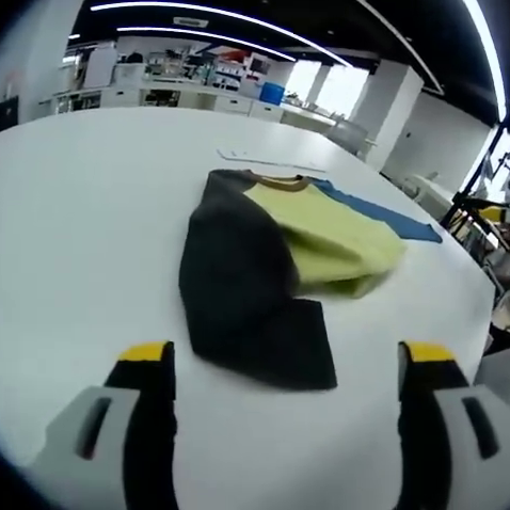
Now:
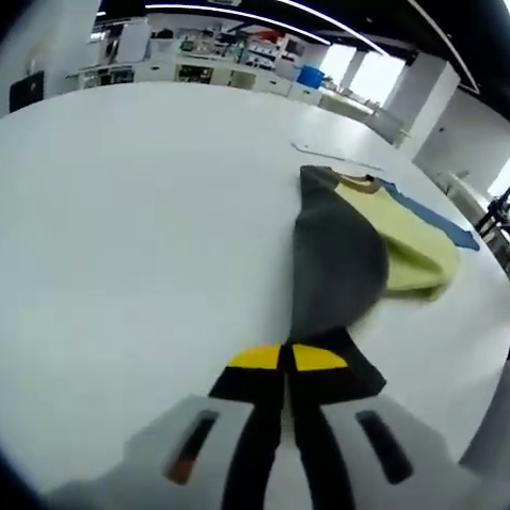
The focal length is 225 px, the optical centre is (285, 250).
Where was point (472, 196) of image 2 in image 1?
[441, 196]
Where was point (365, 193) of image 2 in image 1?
[287, 191]
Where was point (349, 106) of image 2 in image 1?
[312, 120]
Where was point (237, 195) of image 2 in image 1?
[143, 201]
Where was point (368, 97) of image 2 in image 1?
[333, 110]
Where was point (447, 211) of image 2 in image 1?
[399, 206]
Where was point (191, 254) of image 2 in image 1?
[91, 250]
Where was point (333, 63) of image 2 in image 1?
[299, 79]
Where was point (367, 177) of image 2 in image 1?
[297, 177]
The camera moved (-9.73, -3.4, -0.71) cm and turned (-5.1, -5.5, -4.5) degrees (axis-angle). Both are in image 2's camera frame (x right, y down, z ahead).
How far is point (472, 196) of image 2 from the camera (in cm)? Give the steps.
In image 1: (441, 196)
Lens distortion: too large to triangulate
Depth by eye ≈ 162.9 cm
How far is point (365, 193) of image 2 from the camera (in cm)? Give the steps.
In image 1: (287, 191)
Lens distortion: too large to triangulate
Depth by eye ≈ 38.2 cm
